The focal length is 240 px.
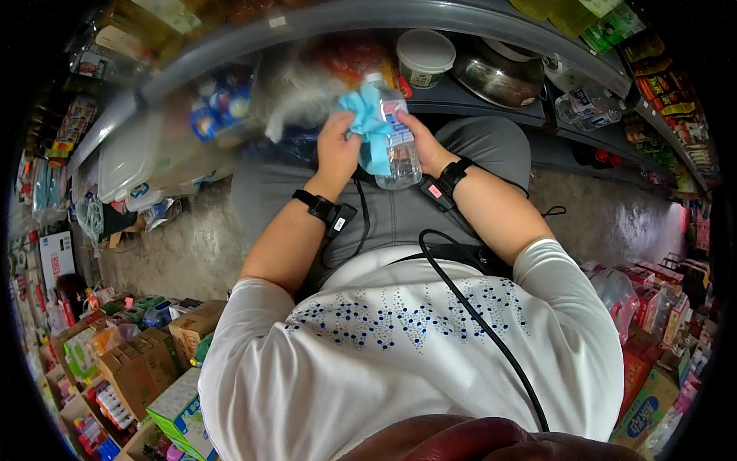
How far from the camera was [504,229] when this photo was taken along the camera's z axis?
362 millimetres

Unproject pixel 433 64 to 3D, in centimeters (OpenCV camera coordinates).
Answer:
(13.2, -36.9, 36.7)

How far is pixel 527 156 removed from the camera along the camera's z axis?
0.431 m

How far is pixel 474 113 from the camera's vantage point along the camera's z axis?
1.607 ft

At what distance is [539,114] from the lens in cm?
46.2

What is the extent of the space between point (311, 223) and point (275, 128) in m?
0.243

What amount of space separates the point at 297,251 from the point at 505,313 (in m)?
0.343

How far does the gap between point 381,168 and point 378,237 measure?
13.3 centimetres

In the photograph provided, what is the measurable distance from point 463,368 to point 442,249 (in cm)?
25.3

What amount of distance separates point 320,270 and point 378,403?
1.066ft

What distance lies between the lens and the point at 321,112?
18.70 inches

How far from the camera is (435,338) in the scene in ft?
0.683

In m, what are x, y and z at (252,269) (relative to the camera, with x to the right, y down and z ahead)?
(-0.218, 0.045, 0.400)

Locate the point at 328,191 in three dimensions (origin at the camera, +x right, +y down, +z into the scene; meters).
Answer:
(-0.073, -0.094, 0.406)

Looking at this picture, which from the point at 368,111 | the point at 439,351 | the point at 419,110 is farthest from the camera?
the point at 419,110

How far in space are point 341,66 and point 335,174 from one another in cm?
29.8

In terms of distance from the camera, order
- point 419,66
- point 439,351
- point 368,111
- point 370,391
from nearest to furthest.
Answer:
point 370,391
point 439,351
point 368,111
point 419,66

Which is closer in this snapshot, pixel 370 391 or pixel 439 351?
pixel 370 391

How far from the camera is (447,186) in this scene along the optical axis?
0.410 meters

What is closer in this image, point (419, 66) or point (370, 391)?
point (370, 391)

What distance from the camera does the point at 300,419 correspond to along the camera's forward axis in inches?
5.96

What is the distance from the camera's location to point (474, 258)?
0.388 meters
